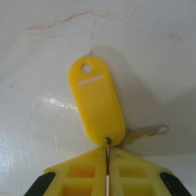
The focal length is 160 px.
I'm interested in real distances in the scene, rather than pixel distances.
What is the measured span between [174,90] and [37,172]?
0.108 meters

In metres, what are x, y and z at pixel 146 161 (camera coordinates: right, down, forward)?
(0.022, 0.029, 0.072)

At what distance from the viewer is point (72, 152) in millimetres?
104

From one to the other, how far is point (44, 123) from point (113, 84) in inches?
2.03

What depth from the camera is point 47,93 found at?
0.095 meters

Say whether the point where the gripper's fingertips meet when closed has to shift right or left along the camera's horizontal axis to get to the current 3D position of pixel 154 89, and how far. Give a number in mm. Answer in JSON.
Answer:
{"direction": "right", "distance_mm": 22}

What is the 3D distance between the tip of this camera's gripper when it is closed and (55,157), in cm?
3.8

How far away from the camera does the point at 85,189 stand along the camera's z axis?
60 millimetres

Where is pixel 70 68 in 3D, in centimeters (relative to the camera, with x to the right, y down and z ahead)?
(-1.4, -1.6, 8.5)

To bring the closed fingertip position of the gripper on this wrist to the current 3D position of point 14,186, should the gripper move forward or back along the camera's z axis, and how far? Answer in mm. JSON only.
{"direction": "forward", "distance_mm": 37}

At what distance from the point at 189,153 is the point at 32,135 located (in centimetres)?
9.6

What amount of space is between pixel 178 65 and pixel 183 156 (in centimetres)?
4.9

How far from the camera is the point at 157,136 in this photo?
0.084 meters

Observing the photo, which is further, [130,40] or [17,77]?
[17,77]

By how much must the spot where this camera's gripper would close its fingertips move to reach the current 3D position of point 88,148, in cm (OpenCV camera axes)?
(-1.2, -0.2, 0.6)

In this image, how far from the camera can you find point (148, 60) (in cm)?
7.4

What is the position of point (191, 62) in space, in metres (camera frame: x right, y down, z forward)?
(0.042, -0.016, 0.069)

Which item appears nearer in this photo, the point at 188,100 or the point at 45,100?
the point at 188,100

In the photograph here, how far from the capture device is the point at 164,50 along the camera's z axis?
71 mm

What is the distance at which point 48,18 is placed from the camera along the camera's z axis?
0.264 ft

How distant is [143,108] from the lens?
0.082 m

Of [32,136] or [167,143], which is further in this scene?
[32,136]

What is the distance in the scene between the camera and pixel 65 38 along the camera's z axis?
81 mm

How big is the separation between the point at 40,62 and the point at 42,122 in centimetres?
3.7

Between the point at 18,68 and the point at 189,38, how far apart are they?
90 millimetres
